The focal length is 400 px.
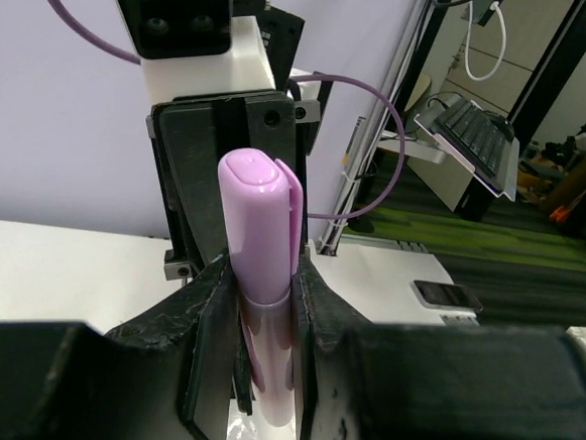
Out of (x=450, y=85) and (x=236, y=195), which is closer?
(x=236, y=195)

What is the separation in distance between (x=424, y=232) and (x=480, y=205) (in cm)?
74.4

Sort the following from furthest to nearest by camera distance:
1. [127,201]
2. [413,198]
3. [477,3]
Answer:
[413,198] > [127,201] > [477,3]

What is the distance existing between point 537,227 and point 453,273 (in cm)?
164.0

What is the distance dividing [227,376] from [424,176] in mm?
3916

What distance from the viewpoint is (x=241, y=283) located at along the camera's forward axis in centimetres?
11.8

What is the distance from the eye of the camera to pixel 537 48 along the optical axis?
9.088 ft

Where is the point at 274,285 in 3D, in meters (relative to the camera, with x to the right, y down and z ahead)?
(-0.005, 0.019, 0.115)

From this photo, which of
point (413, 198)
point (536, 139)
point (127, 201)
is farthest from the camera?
point (536, 139)

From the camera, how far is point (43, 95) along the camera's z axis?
62.5cm

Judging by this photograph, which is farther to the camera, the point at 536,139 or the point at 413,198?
the point at 536,139

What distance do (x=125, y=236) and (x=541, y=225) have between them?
397.0 cm

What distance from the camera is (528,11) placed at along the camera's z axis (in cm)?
285.7

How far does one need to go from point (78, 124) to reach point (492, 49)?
3307mm

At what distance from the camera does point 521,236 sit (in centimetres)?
336.2

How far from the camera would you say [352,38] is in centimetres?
64.6

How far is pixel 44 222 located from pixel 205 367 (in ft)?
2.647

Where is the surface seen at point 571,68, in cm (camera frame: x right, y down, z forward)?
(192.1, -104.9, 275.8)

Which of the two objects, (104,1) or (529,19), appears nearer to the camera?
(104,1)

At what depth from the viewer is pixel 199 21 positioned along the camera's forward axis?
6.08 inches

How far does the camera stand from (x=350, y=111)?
73.7 cm

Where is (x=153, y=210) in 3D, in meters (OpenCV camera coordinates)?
(-0.276, -0.019, 0.775)

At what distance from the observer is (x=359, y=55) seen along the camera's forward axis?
663 millimetres
